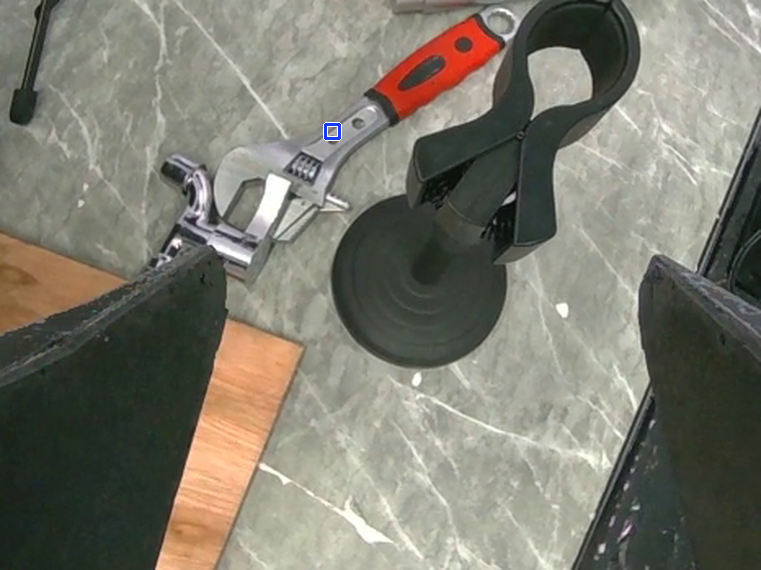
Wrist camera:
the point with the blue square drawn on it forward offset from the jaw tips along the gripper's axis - 236mm
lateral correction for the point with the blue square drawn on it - left
